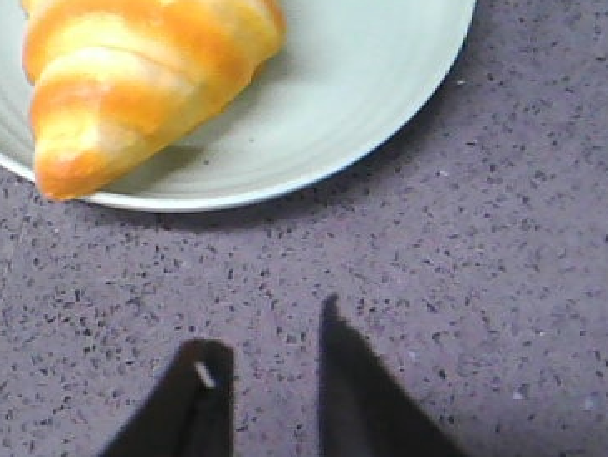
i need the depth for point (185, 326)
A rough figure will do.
Depth: 0.25 m.
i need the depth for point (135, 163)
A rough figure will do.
Depth: 0.24 m.
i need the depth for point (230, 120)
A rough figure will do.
Depth: 0.28 m.
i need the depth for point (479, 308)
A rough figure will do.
Depth: 0.26 m.
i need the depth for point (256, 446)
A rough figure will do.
Depth: 0.24 m.
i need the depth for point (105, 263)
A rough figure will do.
Depth: 0.26 m.
